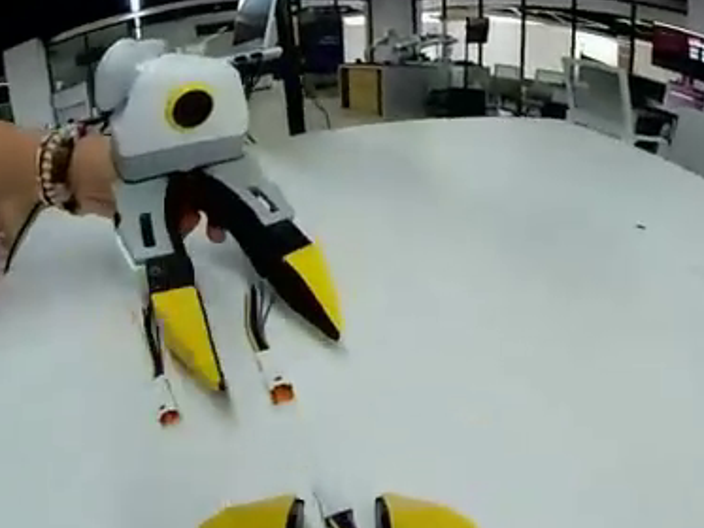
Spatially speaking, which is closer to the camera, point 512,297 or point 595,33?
point 512,297

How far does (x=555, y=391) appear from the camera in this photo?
164 millimetres

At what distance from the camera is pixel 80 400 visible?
0.163 m

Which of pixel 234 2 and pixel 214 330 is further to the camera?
pixel 234 2

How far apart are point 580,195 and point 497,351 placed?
0.312 meters

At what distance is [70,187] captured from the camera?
0.733 ft

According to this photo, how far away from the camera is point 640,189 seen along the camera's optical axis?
1.503 ft

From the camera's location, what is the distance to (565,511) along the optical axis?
112 millimetres

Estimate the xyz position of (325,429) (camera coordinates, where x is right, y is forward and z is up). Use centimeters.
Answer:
(-1.0, 15.3, -6.7)

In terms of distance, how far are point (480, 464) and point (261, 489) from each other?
0.279ft

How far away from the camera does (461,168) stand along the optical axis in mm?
463

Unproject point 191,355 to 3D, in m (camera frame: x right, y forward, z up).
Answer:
(-0.068, 0.157, -0.038)

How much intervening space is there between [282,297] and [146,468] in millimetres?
114

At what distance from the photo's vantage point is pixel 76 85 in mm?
4209

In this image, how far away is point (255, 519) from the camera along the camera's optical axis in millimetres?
84

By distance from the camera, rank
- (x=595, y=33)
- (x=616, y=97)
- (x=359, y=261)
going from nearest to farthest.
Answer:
1. (x=359, y=261)
2. (x=616, y=97)
3. (x=595, y=33)

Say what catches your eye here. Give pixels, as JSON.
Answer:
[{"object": "orange-tipped cable", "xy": [272, 379]}]

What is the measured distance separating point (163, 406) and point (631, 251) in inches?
14.37
